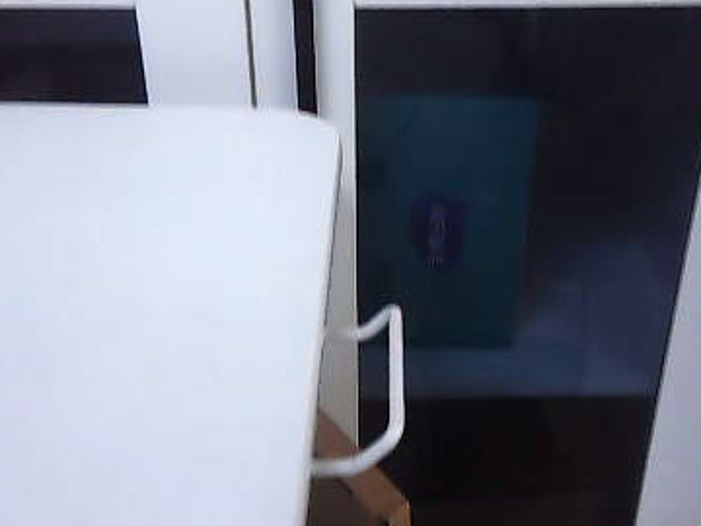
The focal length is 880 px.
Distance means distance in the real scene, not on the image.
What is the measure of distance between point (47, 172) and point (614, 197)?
0.41 m

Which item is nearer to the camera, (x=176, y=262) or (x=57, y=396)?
(x=57, y=396)

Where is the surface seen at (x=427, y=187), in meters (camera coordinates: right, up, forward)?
(0.058, 0.056, 0.660)

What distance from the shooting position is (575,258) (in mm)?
694

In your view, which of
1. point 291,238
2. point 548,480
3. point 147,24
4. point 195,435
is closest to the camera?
point 195,435

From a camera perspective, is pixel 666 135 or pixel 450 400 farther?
pixel 450 400

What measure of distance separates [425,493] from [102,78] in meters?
0.47

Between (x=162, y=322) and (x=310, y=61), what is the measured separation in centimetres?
28.7

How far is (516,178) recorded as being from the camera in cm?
65.6

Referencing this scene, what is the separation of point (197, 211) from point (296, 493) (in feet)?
0.64

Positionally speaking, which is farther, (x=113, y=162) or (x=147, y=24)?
(x=147, y=24)

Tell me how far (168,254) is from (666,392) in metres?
0.51

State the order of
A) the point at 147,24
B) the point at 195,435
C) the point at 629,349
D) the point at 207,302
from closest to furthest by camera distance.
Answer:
1. the point at 195,435
2. the point at 207,302
3. the point at 147,24
4. the point at 629,349

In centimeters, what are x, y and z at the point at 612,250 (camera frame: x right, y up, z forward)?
(20.6, 1.0, 69.0)

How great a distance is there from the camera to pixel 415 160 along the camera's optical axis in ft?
2.12

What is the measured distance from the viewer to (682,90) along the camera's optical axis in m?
0.62

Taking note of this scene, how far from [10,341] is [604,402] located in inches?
22.10

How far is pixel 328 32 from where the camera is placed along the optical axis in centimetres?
58.8

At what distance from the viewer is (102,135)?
512mm

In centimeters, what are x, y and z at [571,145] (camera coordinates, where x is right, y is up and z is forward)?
(16.3, 8.7, 64.1)

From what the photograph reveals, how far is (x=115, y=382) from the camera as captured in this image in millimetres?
322

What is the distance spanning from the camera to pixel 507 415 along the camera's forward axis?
781mm

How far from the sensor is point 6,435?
30.0 cm
